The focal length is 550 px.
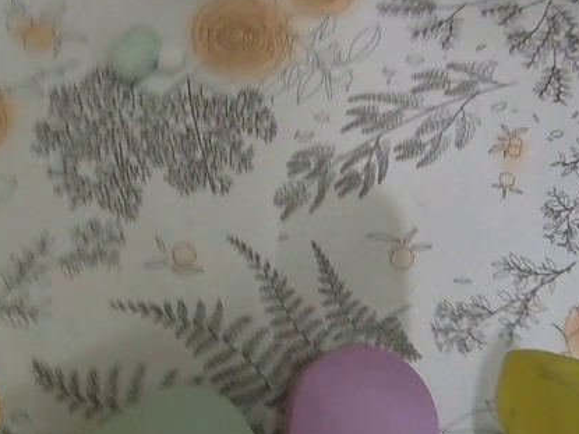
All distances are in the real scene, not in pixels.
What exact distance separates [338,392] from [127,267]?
7.7cm

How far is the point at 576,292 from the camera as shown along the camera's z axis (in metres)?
0.197

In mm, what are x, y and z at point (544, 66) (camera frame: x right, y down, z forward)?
(103, -61, 227)

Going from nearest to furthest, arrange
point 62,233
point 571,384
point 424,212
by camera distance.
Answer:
point 571,384 < point 62,233 < point 424,212

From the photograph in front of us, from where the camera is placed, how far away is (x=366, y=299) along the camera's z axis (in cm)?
18.4

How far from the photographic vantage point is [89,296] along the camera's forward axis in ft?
0.555

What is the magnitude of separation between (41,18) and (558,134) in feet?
0.672

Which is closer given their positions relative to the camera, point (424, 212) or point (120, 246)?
point (120, 246)

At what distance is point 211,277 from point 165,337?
24 millimetres

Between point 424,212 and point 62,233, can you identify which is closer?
point 62,233

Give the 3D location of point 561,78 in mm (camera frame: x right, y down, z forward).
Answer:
(109, -56, 226)

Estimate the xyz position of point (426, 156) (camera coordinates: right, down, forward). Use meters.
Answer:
(0.050, -0.022, 0.205)

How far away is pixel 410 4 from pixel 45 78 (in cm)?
15.0

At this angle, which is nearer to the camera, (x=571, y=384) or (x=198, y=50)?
(x=571, y=384)

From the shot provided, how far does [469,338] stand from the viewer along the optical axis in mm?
185

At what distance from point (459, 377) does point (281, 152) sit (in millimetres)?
94

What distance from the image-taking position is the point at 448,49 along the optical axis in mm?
222

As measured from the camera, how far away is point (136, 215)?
180mm

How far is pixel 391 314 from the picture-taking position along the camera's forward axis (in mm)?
184

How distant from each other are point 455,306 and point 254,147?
8.7cm

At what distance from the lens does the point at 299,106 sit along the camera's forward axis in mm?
203

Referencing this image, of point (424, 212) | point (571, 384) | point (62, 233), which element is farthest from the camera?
point (424, 212)

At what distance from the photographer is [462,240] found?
19.6 cm
